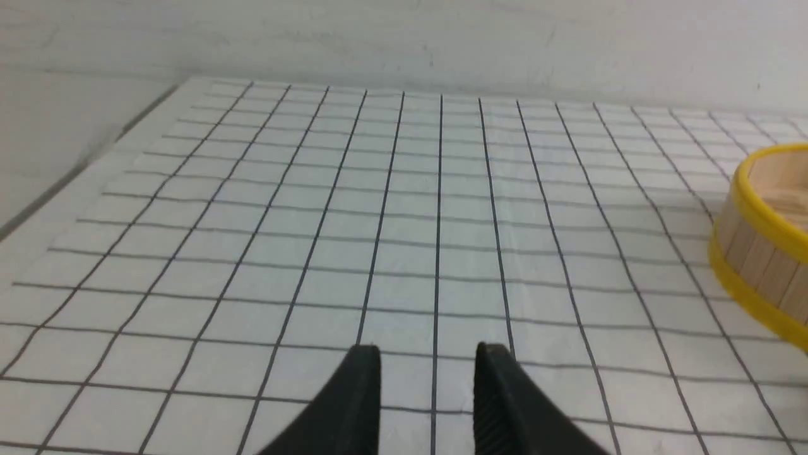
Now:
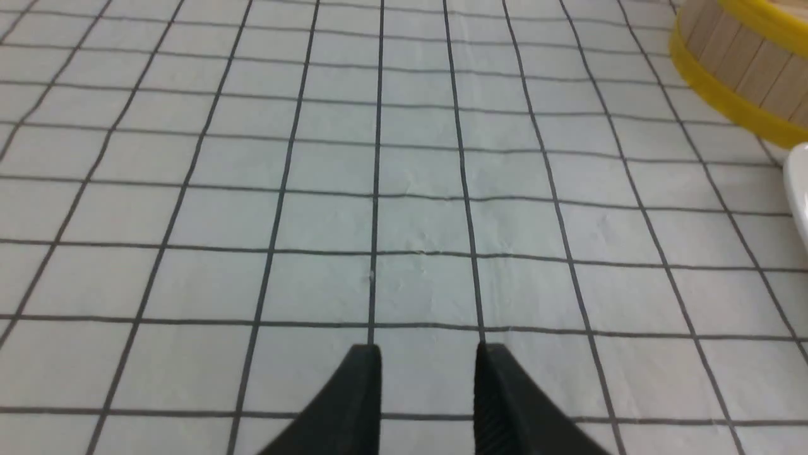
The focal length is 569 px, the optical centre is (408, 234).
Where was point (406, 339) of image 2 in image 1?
out of view
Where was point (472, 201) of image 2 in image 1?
hidden
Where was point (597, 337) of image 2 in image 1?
out of view
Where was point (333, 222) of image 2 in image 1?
hidden
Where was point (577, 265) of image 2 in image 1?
out of view
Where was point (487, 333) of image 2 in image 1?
out of view
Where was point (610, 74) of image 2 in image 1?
[652, 283]
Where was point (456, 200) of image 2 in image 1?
hidden
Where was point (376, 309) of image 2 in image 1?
out of view
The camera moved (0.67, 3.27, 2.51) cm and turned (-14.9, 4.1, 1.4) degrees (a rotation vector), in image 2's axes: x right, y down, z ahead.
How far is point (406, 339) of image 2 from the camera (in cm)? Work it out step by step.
In image 1: out of view, so can't triangulate
Depth by eye ≈ 23.7 cm
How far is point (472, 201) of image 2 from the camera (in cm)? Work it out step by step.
In image 1: hidden, so can't triangulate
Depth by eye ≈ 29.8 cm
